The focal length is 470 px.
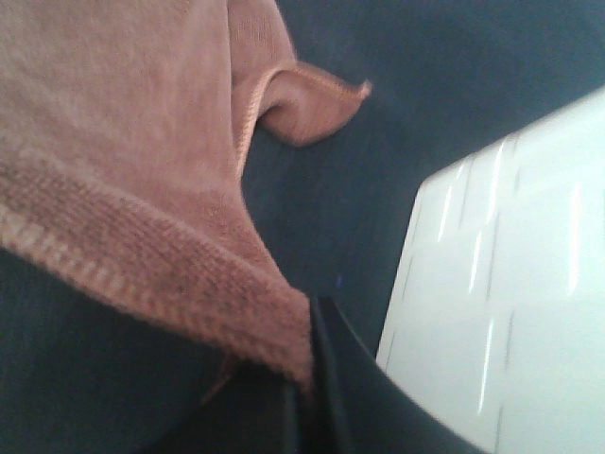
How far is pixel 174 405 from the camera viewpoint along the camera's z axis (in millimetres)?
180

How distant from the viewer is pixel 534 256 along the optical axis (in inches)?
7.79

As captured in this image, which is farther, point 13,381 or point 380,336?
point 380,336

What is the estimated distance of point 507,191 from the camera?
236 mm

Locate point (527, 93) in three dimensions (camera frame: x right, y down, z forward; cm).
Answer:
(18.4, -9.6, 39.0)

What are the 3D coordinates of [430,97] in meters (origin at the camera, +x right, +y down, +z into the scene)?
(0.085, -0.075, 0.315)

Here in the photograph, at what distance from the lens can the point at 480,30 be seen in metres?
0.375

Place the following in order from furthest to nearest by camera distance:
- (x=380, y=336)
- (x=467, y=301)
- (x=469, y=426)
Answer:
(x=380, y=336), (x=467, y=301), (x=469, y=426)

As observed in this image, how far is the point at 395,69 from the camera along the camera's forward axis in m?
0.302

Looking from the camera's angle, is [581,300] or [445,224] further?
[445,224]

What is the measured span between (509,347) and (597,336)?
0.104 ft

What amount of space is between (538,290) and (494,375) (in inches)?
1.47

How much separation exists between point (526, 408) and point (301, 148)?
0.151m

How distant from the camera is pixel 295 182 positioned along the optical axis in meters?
0.239

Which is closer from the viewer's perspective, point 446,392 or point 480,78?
point 446,392

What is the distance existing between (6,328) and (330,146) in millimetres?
168

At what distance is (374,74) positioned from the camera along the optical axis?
29.0 centimetres

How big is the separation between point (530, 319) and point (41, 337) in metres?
0.177

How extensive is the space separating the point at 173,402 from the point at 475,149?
0.253 m

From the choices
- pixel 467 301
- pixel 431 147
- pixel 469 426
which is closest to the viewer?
pixel 469 426

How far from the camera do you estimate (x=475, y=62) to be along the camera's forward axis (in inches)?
14.09

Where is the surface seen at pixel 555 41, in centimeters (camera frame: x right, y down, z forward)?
(23.6, -15.8, 44.7)

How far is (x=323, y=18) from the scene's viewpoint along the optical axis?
27.9 cm
